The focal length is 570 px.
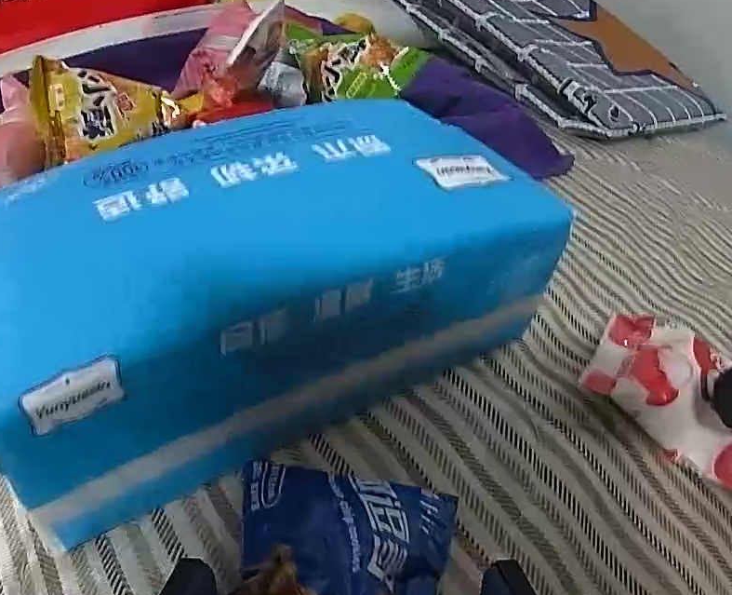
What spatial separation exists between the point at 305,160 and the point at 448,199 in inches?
1.45

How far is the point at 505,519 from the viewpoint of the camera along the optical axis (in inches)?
5.36

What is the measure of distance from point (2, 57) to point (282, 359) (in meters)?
0.323

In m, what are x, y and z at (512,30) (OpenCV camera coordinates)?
(0.104, -0.197, 0.373)

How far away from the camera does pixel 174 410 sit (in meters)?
0.108

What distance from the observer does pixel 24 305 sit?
3.82 inches

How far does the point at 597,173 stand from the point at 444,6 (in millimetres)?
191

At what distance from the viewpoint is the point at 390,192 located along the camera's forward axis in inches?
5.42

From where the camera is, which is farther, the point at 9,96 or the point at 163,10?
the point at 163,10

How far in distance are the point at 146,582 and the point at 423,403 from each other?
0.090 m

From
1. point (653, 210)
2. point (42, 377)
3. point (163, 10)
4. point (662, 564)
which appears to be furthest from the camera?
point (163, 10)

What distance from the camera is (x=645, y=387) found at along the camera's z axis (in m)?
0.156

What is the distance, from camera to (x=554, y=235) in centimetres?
15.1

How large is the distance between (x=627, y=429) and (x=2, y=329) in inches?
6.74

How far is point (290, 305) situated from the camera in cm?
11.1

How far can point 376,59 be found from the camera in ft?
0.795

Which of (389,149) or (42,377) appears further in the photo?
(389,149)

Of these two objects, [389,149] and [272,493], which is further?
[389,149]

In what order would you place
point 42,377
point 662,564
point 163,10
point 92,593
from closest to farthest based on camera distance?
point 42,377 → point 92,593 → point 662,564 → point 163,10

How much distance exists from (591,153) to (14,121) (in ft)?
1.030

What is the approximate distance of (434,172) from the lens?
14.8 cm

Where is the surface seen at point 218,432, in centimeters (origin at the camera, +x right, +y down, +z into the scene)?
(-3.3, 2.9, 12.2)

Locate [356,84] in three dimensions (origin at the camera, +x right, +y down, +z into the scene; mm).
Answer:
(-4, -97, 246)
